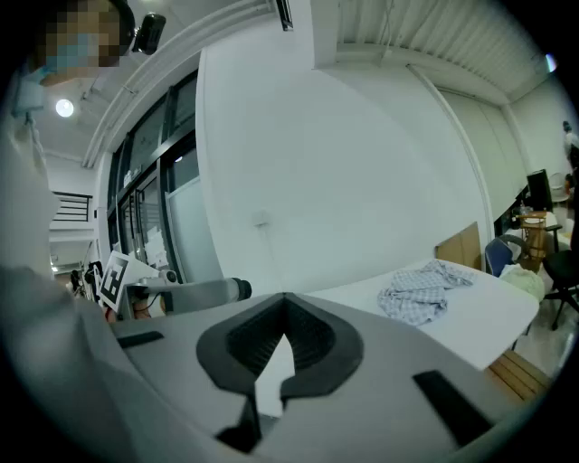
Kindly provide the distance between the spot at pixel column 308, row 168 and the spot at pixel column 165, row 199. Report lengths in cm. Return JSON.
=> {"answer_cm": 174.3}
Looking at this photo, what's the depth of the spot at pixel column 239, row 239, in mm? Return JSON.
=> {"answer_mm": 867}
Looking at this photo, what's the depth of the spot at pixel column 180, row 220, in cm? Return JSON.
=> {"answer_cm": 137.5}
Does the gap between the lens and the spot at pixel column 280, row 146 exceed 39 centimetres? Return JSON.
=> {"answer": true}
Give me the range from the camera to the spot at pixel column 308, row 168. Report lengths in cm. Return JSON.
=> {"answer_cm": 79.3}
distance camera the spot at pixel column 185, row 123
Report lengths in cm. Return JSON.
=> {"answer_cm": 119.3}
